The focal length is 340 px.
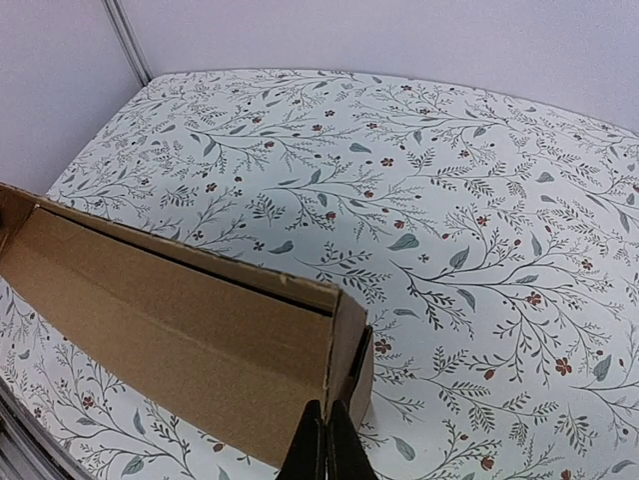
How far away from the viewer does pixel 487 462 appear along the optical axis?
0.217 m

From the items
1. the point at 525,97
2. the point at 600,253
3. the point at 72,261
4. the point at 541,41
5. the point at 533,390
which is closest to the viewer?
the point at 72,261

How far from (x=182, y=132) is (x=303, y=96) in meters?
0.217

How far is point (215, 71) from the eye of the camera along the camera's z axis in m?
0.664

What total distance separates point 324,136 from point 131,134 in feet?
1.275

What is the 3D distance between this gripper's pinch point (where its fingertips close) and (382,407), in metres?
0.198

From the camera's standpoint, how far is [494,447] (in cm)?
22.4

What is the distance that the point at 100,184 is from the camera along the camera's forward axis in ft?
1.620

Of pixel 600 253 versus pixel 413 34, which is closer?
pixel 600 253

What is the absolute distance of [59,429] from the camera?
0.263 meters

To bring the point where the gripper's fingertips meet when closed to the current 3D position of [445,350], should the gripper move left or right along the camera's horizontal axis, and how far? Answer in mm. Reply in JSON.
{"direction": "right", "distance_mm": 111}

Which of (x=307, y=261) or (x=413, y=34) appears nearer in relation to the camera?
(x=307, y=261)

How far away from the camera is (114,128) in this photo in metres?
0.601

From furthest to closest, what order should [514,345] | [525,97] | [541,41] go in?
[525,97] > [541,41] > [514,345]

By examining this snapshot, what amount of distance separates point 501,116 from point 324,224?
33.9 cm

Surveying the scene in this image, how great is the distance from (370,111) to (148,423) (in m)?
0.502

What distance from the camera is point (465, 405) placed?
25.0 cm

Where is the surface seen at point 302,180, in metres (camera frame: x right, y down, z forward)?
(-0.024, -0.073, 0.426)

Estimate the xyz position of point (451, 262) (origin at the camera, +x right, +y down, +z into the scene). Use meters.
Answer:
(0.134, 0.025, 0.332)

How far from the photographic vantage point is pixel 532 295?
29.6 cm

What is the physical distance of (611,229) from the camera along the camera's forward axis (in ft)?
1.051

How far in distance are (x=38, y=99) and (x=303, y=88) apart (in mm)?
542

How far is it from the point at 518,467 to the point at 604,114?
1.881 ft

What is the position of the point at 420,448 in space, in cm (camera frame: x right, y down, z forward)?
(8.2, 17.3, 23.6)

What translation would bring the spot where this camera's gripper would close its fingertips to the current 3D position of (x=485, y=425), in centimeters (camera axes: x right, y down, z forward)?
(13.9, 10.6, 14.3)

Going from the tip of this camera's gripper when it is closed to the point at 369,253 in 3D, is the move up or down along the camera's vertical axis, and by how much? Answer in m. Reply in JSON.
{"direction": "up", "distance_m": 0.037}
